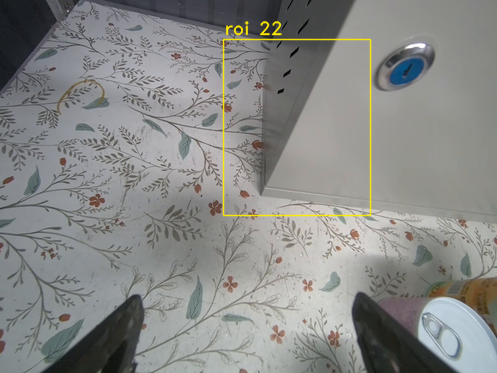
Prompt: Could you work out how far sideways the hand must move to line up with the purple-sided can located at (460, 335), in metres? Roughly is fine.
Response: That's 0.17 meters to the right.

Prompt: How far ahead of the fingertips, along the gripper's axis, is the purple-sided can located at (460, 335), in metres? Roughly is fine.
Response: Roughly 0.04 meters.

